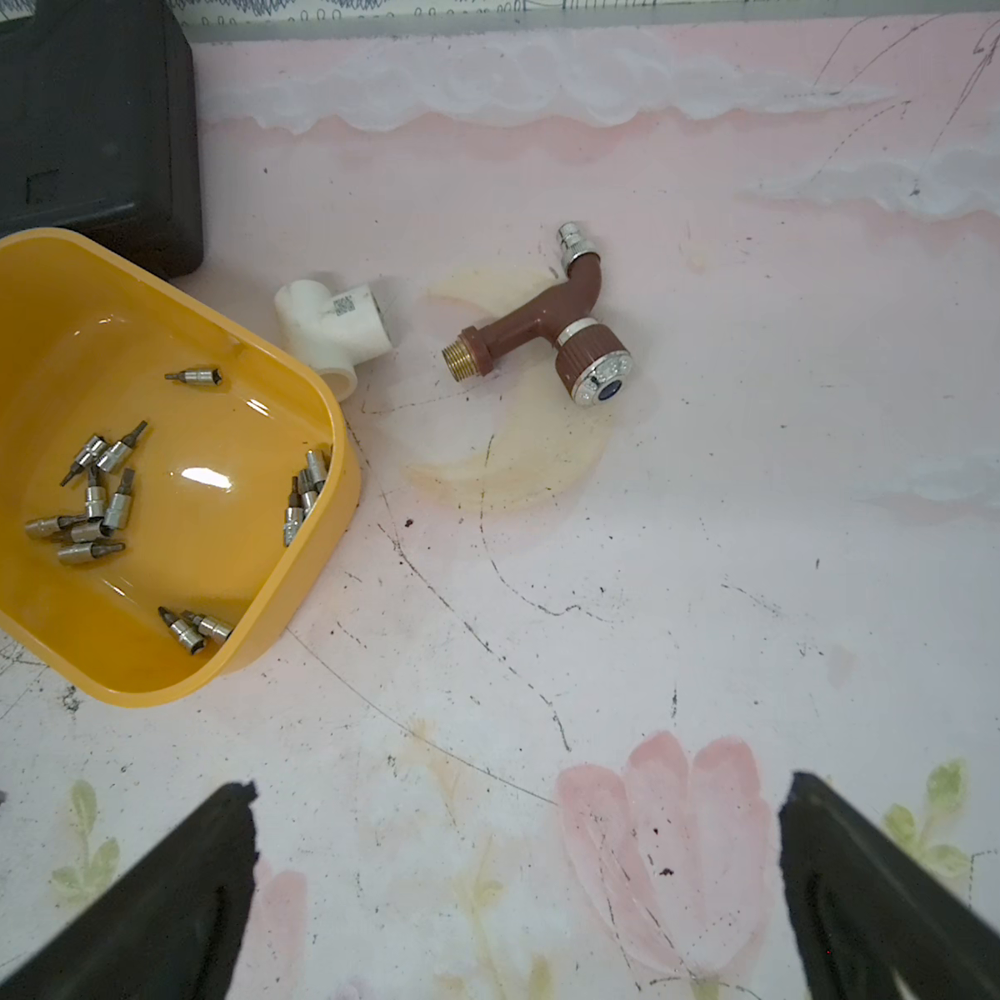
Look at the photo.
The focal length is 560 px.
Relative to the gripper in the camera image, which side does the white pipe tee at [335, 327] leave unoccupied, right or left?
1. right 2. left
1
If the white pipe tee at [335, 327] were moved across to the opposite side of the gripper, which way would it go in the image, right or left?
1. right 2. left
1
